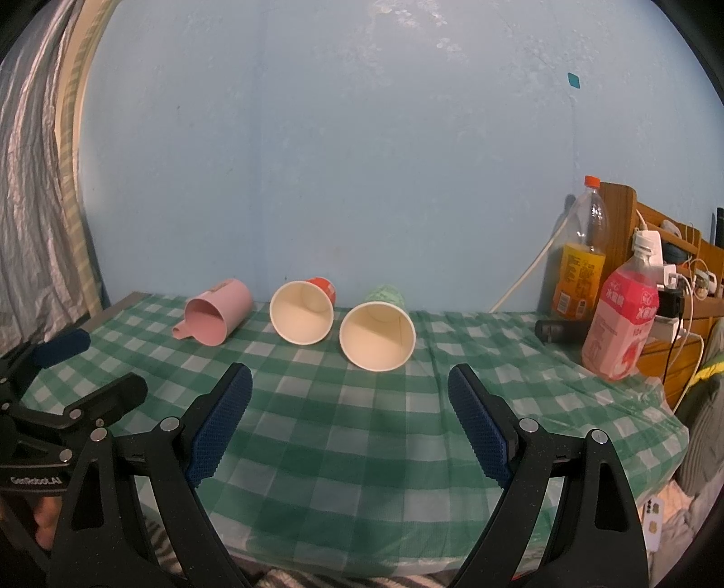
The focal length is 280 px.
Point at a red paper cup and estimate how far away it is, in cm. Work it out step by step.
Pixel: (303, 312)
Edges: (302, 280), (302, 345)
Apparent size = 345 - 280 = 65 px
Real size: about 8.8 cm
Distance from the camera = focal length * real size / apparent size = 280 * 8.8 / 65 = 37.9 cm
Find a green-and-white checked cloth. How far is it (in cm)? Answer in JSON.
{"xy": [344, 434], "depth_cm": 22.9}
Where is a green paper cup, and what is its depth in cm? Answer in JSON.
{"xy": [378, 335], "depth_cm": 35.7}
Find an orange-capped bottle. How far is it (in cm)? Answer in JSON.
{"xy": [584, 253], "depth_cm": 32.6}
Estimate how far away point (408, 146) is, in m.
0.373
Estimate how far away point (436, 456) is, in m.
0.201
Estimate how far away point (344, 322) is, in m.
0.306
